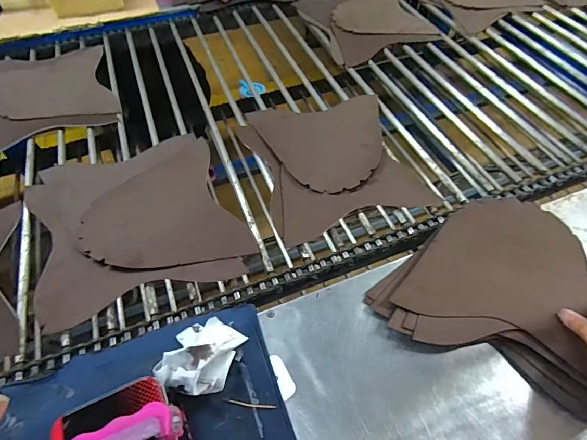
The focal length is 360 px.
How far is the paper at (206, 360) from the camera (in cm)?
43.0
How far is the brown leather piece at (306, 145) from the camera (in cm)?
69.4
